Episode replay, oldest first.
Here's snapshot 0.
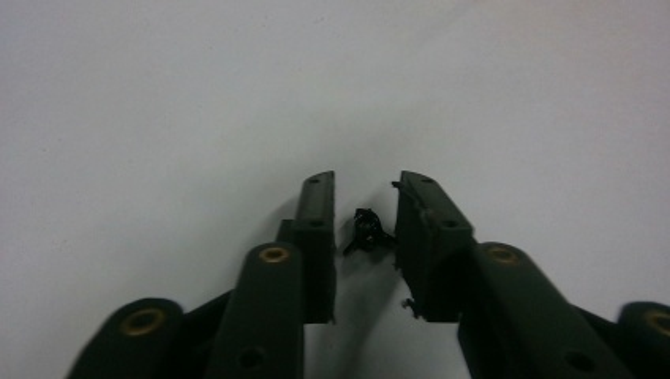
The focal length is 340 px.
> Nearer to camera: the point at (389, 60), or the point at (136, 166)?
The point at (136, 166).
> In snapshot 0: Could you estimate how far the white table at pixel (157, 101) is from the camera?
14 cm.
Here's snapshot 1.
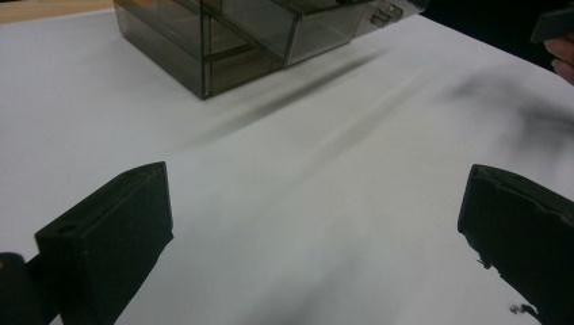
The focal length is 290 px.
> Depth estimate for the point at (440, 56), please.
42 cm.
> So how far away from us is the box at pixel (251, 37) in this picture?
19 cm.
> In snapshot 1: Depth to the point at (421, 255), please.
19 cm.
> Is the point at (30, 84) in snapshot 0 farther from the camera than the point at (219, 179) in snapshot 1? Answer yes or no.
No.
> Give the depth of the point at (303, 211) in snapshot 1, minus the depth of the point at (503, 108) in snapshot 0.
6 cm.
